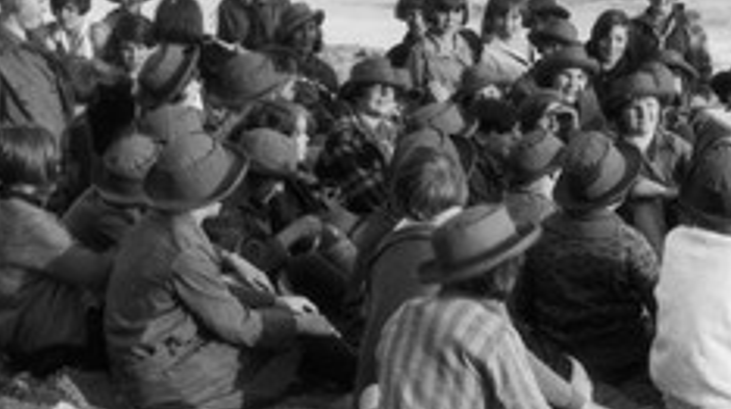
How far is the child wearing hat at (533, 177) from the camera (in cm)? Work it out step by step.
Edge pixels: (538, 128), (524, 221)
Actual size ≈ 34.3 cm
Apparent size = sqrt((538 - 524)^2 + (221 - 128)^2) = 94 px
Focal length ≈ 1690 px
Depth = focal length * actual size / apparent size = 1690 * 34.3 / 94 = 616.7 cm
